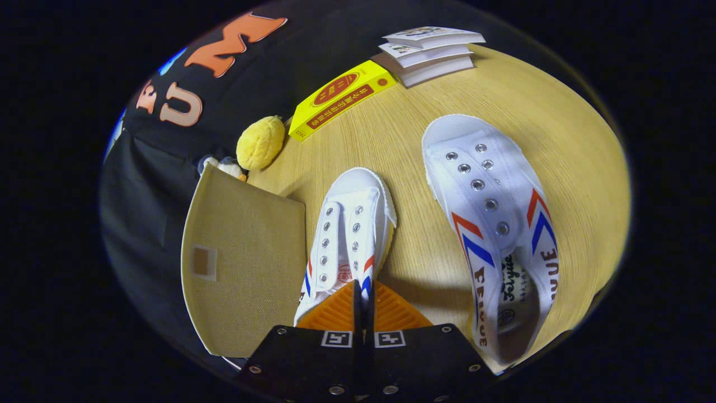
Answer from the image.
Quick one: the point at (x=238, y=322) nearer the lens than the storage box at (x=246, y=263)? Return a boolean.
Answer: True
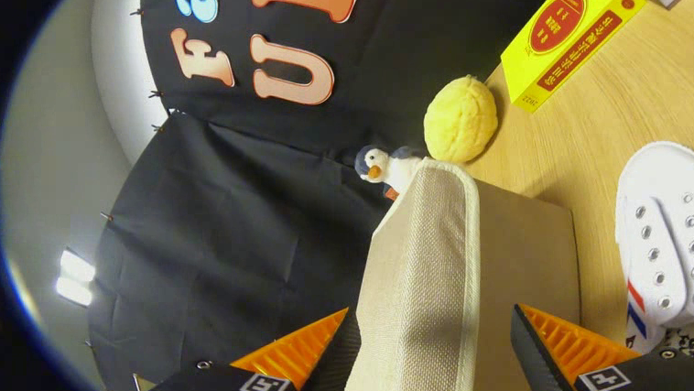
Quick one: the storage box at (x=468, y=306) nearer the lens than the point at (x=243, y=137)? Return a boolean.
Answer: True
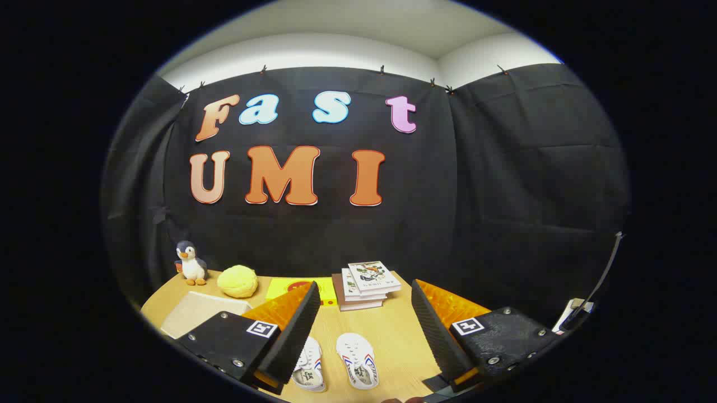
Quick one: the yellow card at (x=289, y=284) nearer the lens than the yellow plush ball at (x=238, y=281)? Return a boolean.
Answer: False
